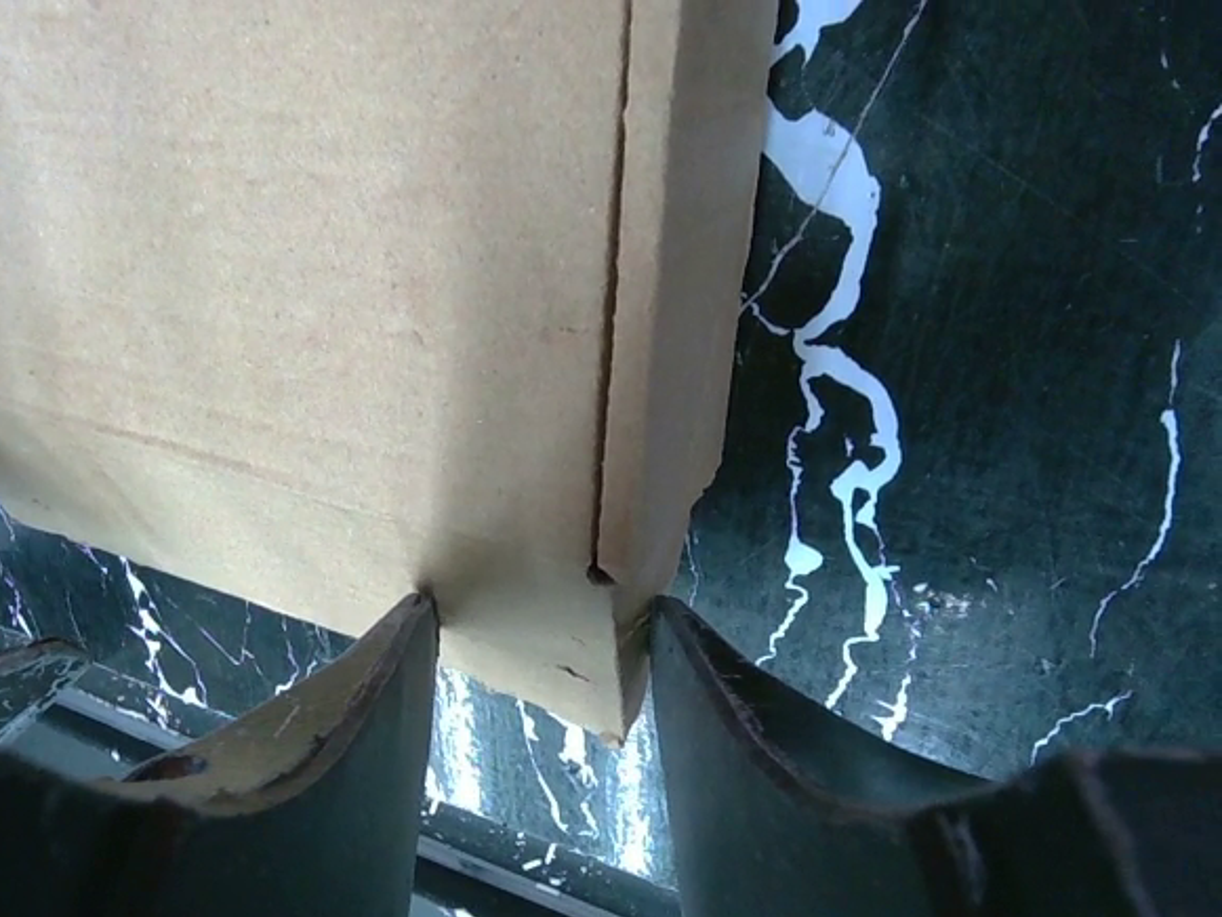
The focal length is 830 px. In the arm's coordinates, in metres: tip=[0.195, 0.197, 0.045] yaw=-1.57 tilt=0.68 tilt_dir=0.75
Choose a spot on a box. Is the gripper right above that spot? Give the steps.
Box: pixel (327, 306)
Going straight down, the gripper lands at: (547, 621)
Gap right in the image ≈ -0.025 m
Gap up in the image ≈ 0.057 m
Image right, in the arm's axes = (cos(yaw), sin(yaw)) = (cos(-1.57), sin(-1.57)) = (0.001, -1.000)
Image up, in the arm's axes = (-sin(yaw), cos(yaw)) = (1.000, 0.001)
Move = gap right × image right + gap up × image up = -0.025 × (0.001, -1.000) + 0.057 × (1.000, 0.001) = (0.057, 0.025) m
Goal = tip + move = (0.195, 0.197) + (0.057, 0.025) = (0.252, 0.222) m
Length of the move = √(0.057² + 0.025²) = 0.062 m
Lined up (within 0.02 m)? 0.062 ≥ 0.02, so no
